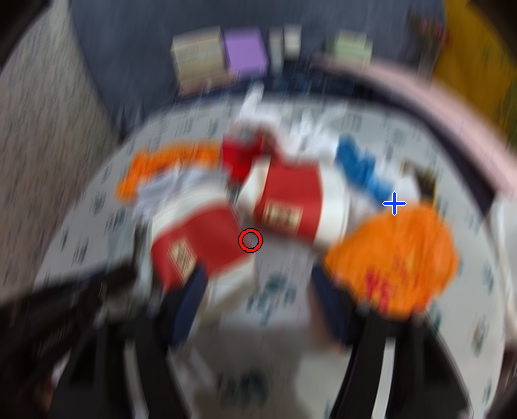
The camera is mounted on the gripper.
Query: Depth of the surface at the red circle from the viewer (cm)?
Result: 17.1cm.
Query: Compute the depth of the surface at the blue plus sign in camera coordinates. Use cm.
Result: 16.1cm.
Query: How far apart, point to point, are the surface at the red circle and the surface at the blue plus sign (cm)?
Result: 14.2cm.
